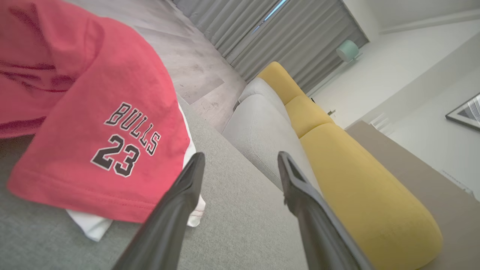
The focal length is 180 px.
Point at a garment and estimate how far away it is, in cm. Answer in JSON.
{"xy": [89, 96], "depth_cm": 13.3}
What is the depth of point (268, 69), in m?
2.678
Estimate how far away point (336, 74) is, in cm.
306.0
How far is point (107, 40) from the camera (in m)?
0.136
